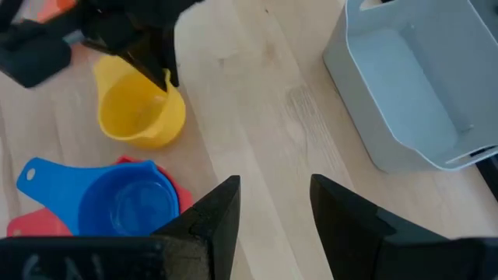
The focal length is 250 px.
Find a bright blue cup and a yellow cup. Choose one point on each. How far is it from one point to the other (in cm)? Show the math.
Bright blue cup: at (114, 201), depth ≈ 23.5 cm
Yellow cup: at (141, 110), depth ≈ 27.4 cm
Difference across the image ≈ 9.1 cm
Depth difference = 27.4 − 23.5 = 3.9 cm
Total distance = √(difference across the image² + depth difference²) = √(9.1² + 3.9²) = 9.9 cm
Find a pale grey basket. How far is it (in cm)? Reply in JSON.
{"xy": [410, 55], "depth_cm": 33.4}
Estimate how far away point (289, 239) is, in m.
0.263
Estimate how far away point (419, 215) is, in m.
0.285
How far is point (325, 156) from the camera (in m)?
0.290
